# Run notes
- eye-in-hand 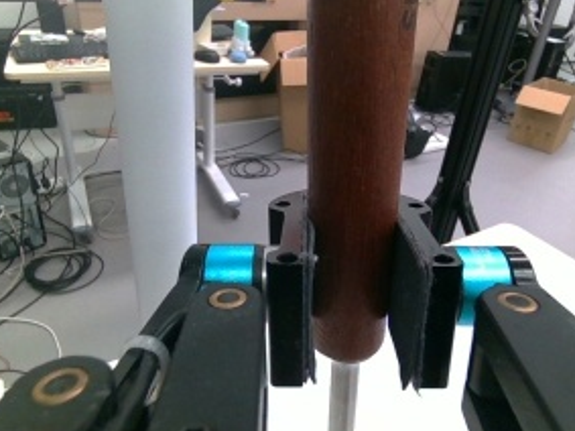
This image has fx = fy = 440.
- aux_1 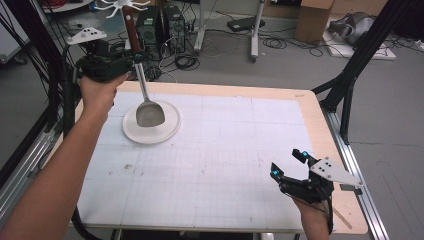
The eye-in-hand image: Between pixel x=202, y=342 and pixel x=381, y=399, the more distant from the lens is pixel x=381, y=399.
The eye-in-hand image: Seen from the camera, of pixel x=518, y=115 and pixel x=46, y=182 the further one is pixel x=518, y=115.
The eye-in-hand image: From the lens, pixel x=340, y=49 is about 0.08 meters away.
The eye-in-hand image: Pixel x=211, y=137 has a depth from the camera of 2.01 meters.
